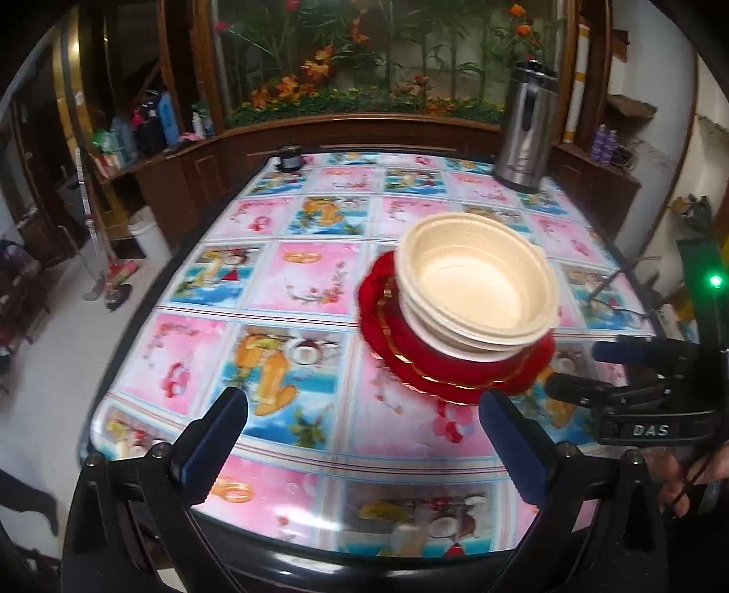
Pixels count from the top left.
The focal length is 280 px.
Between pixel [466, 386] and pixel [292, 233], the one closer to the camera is pixel [466, 386].
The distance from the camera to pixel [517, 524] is 156 millimeters.
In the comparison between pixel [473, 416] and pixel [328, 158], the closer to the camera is pixel [473, 416].
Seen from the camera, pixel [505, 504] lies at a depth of 171 millimeters.
